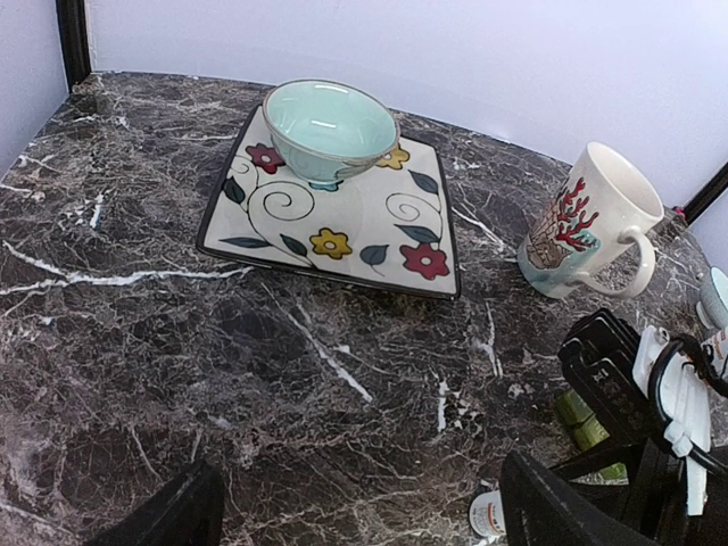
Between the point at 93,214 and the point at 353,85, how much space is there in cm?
36.6

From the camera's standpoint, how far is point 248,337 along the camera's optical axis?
0.259m

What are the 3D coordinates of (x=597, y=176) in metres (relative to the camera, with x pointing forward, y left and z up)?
(0.261, -0.192, 0.077)

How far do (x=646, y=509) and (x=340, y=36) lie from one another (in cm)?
53.0

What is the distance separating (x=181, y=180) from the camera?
32.4 centimetres

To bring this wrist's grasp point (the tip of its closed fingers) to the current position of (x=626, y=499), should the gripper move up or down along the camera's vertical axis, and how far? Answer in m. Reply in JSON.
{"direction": "down", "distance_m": 0.040}

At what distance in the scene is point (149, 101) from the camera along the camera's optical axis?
0.381 meters

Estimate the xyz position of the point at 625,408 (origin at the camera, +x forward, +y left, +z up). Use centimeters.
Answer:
(11.4, -9.9, -4.9)

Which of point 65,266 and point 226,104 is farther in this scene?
point 226,104

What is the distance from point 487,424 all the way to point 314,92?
1.060 feet

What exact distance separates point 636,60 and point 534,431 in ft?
1.822

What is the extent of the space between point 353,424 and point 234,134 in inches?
11.99

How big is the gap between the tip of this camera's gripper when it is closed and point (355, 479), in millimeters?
148

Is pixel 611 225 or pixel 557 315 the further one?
pixel 557 315

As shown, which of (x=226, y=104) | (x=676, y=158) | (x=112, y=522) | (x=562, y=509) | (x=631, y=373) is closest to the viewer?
(x=562, y=509)

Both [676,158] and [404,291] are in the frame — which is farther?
[676,158]

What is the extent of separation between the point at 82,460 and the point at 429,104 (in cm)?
55.9

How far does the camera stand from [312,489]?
0.211 meters

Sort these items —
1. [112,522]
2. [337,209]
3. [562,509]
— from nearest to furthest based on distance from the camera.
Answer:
[562,509]
[112,522]
[337,209]

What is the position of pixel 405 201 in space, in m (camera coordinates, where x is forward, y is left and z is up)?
(0.365, -0.048, 0.069)

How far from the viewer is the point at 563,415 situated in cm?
27.5

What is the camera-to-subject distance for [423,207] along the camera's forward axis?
1.191 ft

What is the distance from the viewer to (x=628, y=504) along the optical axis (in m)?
0.113

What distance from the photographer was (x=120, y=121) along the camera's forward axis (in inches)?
13.83

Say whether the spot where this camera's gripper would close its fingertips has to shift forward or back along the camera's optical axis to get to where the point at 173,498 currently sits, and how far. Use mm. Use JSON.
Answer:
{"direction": "back", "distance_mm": 23}

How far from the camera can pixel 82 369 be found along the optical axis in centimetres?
21.0

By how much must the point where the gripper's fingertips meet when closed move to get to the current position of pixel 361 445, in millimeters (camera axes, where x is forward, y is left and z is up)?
(143, -2, -56)
